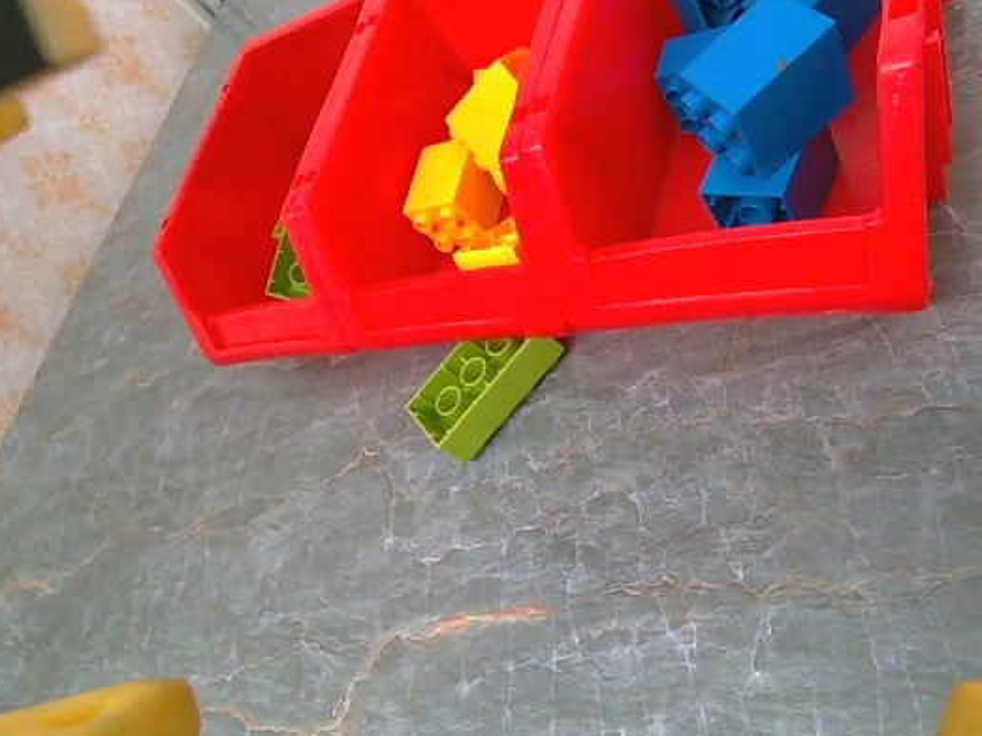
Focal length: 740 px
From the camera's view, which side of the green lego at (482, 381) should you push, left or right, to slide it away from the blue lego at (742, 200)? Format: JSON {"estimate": "right"}
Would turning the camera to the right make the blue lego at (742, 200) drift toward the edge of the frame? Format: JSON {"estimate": "no"}
